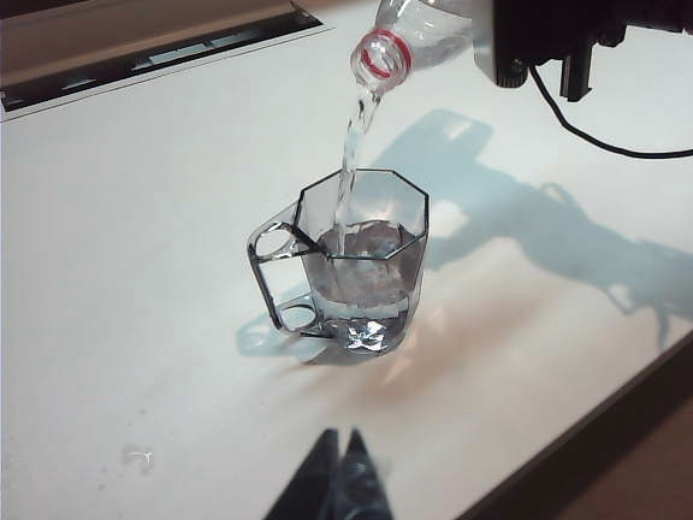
1. How far is it, along the gripper's heading, from the fingertips to the bottle?
Roughly 26.8 cm ahead of the tips.
2. left or right for the bottle
Confirmed: right.
3. From the hand camera, give the bottle's vertical offset from the gripper centerline.
Move 2.9 cm up.
